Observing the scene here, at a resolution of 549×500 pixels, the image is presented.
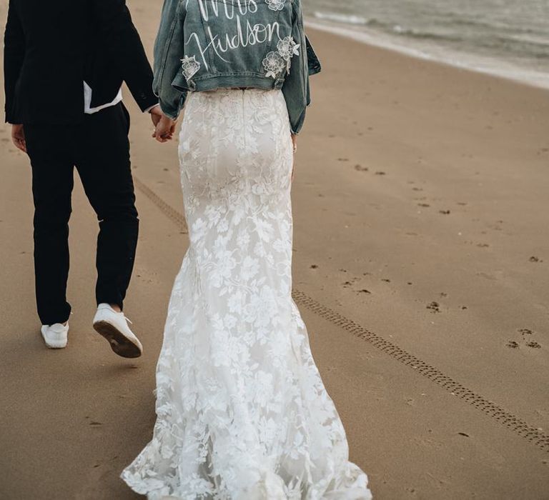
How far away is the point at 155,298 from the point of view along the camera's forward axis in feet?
15.2

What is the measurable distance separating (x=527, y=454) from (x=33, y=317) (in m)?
2.55

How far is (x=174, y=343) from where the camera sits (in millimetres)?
3145

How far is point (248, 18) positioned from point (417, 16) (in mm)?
19687

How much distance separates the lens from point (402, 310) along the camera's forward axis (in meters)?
4.66

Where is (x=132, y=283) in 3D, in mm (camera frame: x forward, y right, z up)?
(4836, -831, -195)

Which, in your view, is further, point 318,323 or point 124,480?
point 318,323

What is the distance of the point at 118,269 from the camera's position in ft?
12.6

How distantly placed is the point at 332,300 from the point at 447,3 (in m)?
21.2

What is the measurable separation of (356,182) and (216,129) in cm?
400

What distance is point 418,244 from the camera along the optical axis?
5664mm

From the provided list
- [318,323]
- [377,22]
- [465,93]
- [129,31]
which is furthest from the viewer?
[377,22]

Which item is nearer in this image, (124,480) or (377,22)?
(124,480)

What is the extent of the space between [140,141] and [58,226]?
4.06 meters

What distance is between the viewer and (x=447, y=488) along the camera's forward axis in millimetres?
3072

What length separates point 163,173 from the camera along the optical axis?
6.88m

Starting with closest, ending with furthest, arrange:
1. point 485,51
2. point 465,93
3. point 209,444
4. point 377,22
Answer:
point 209,444
point 465,93
point 485,51
point 377,22

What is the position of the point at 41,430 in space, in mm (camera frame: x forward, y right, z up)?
(3342, -945, -731)

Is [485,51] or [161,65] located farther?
[485,51]

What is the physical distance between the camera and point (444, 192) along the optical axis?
6.80 metres

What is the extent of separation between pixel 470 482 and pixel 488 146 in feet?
18.9

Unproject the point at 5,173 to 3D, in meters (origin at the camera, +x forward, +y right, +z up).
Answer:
(6.55, -2.13, 0.60)

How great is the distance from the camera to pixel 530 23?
1989 centimetres
